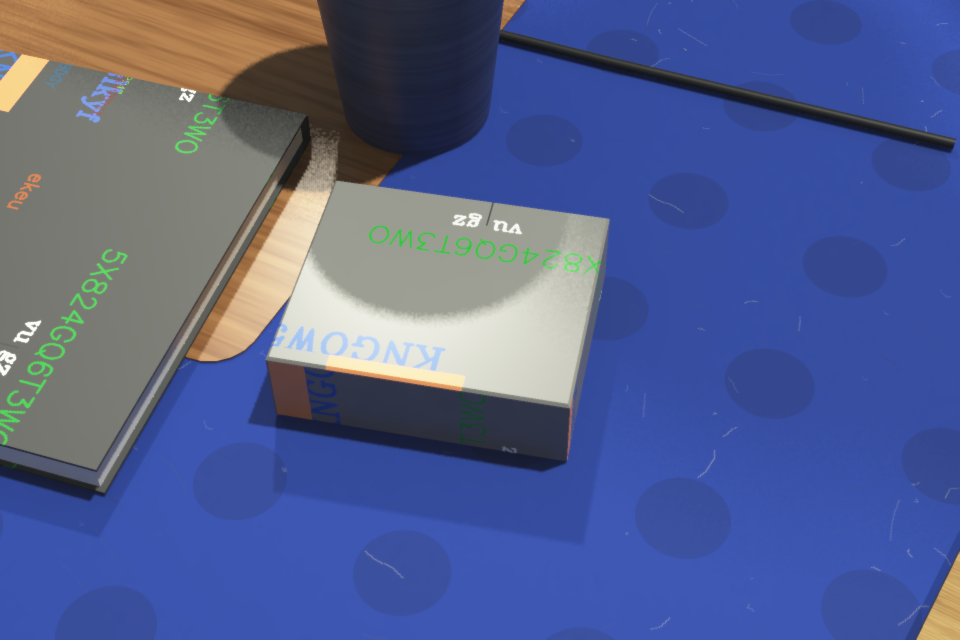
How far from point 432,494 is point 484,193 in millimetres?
119

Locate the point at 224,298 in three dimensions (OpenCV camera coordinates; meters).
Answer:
(-0.078, -0.007, 0.447)

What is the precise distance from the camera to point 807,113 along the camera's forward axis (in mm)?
498

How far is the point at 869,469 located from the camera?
404mm

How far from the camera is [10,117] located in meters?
0.484

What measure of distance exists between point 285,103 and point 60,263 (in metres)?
0.105

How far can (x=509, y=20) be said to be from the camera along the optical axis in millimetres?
535

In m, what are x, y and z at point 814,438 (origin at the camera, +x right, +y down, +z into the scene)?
(0.094, 0.033, 0.411)

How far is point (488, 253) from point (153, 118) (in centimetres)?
13.5

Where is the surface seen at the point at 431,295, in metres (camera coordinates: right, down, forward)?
(-0.014, -0.007, 0.413)

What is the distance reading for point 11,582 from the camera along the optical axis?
0.383 meters

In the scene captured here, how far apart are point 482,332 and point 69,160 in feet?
0.521

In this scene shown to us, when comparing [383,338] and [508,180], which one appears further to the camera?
[508,180]

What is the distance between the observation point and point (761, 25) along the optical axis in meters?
0.532

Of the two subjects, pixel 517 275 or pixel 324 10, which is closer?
pixel 517 275

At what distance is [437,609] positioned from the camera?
14.85 inches

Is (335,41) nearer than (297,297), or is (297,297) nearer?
(297,297)

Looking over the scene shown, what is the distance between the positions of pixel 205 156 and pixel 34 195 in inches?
2.16

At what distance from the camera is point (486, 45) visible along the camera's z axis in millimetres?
464

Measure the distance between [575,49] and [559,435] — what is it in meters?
0.176

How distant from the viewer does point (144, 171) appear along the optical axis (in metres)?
0.467
